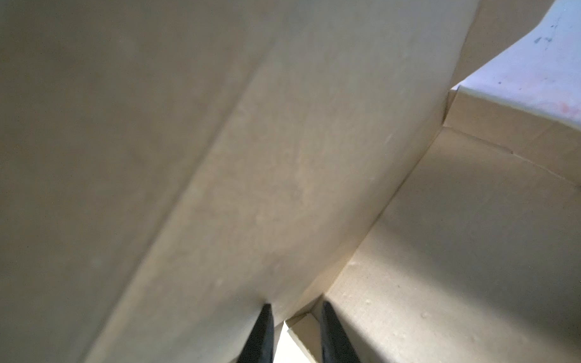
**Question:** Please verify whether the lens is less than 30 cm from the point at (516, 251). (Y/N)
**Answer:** Y

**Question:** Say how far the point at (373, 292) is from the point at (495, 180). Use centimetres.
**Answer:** 13.1

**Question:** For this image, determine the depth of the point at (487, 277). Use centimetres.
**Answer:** 15.6

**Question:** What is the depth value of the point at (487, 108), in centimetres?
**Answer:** 16.3

